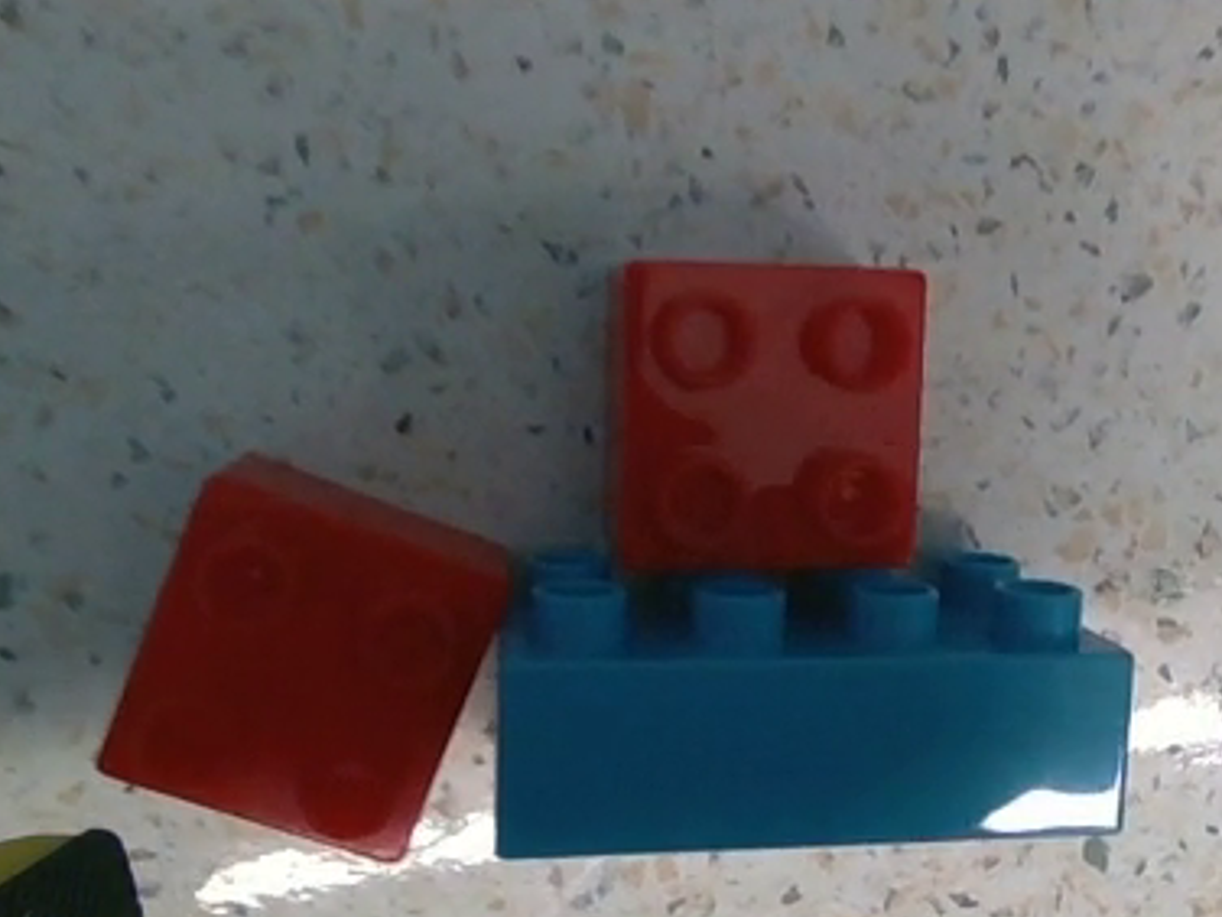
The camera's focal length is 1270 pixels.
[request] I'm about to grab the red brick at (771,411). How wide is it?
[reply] The breadth of the red brick at (771,411) is about 0.032 meters.
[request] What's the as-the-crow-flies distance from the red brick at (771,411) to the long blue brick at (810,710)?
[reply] The direct distance between the red brick at (771,411) and the long blue brick at (810,710) works out to 0.030 meters.
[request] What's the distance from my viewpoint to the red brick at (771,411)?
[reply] The red brick at (771,411) has a depth from the camera of 0.130 meters.
